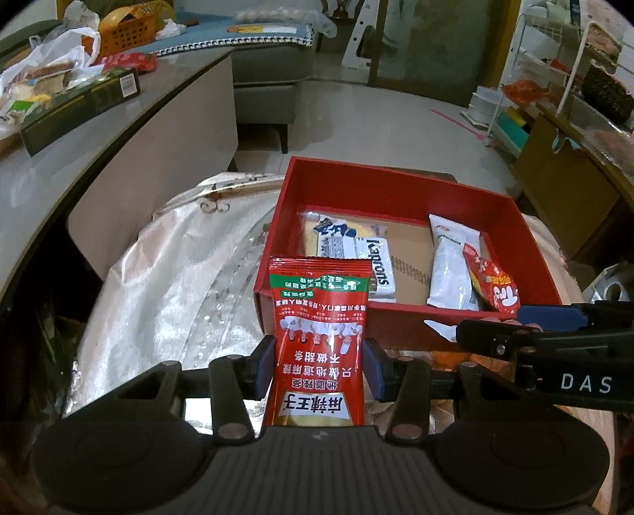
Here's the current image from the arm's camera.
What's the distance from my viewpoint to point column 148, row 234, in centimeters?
28.8 cm
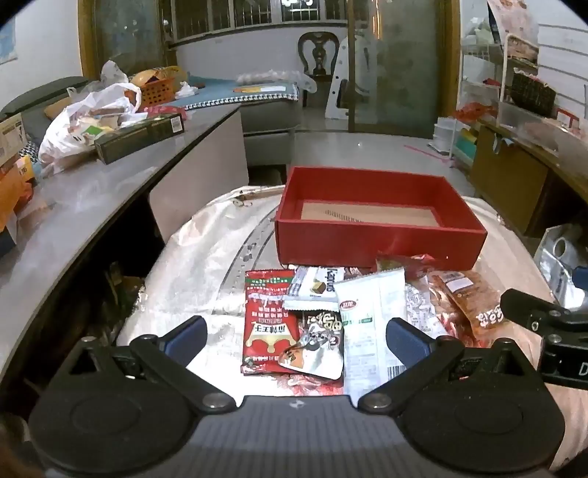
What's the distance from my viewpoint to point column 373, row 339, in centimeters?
22.8 cm
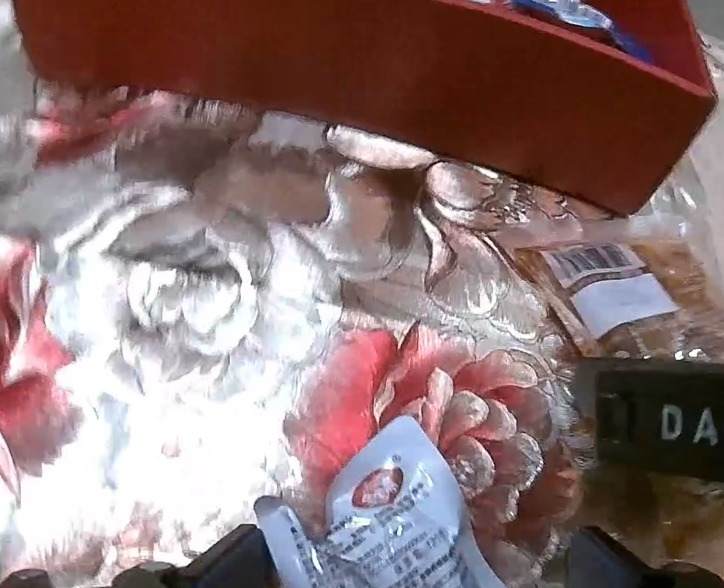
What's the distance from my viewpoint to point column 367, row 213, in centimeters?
20.2 cm
